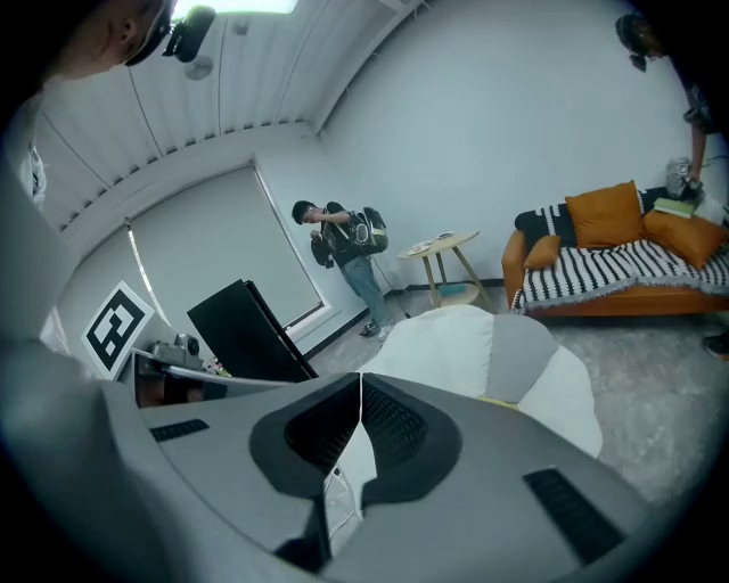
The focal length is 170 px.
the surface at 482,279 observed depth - 5.1 feet.
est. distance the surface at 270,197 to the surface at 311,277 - 3.7 feet.
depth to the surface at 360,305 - 7.6 feet.
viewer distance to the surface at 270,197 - 6.0 feet.
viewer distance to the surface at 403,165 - 5.1 feet.
